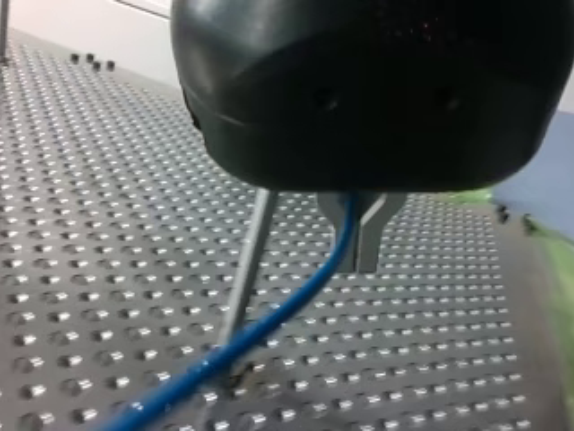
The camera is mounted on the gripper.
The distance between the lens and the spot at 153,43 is 115.6 cm.
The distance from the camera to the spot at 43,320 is 22.5 cm.
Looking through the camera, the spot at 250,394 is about 21.5 cm away.
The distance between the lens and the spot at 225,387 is 21.5 cm.
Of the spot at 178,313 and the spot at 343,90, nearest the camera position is the spot at 343,90.
